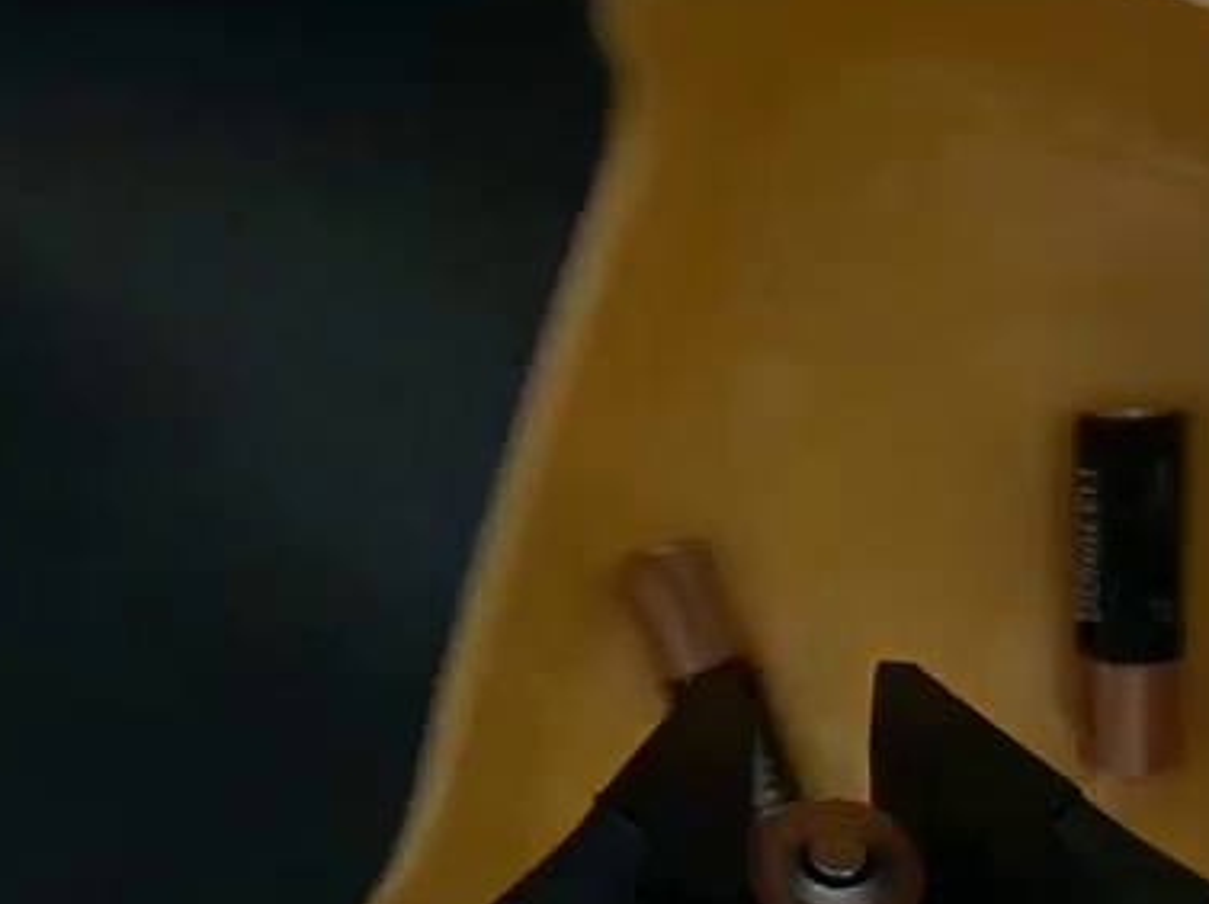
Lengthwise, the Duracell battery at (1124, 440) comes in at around 1.9 in.
